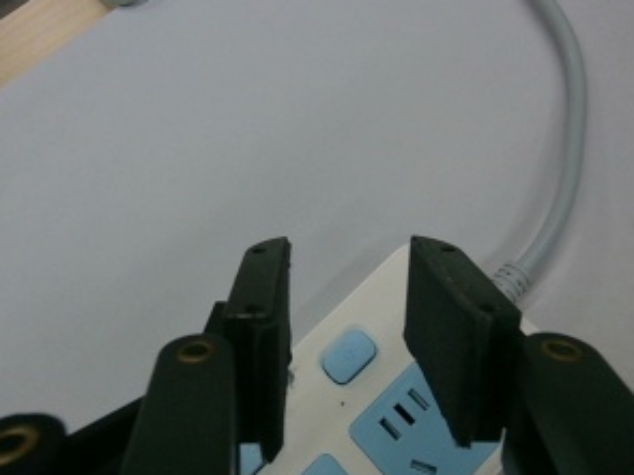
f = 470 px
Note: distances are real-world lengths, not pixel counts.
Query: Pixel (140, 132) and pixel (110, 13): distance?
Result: It's about 10.2 centimeters.
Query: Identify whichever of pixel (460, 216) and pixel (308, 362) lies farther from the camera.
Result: I'd go with pixel (460, 216).
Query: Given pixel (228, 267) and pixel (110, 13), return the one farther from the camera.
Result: It would be pixel (110, 13).
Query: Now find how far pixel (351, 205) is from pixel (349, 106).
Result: Around 5.7 centimeters.
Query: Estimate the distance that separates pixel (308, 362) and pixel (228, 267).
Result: About 7.0 centimeters apart.
